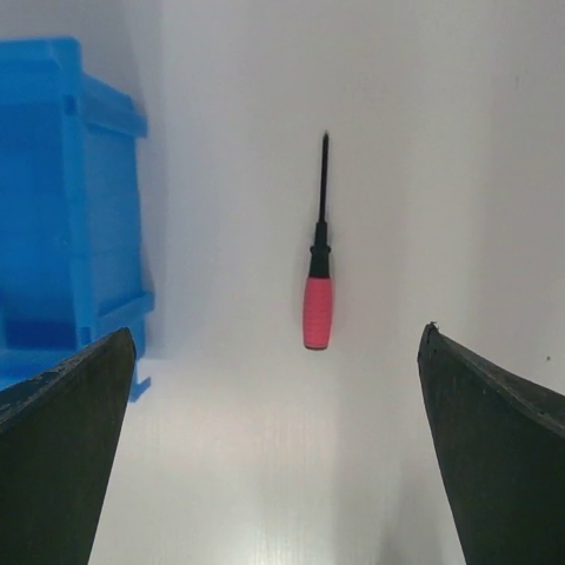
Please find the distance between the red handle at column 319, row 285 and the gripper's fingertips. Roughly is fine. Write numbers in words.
Twenty-three centimetres
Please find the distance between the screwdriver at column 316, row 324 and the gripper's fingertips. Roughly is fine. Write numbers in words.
Twenty-three centimetres
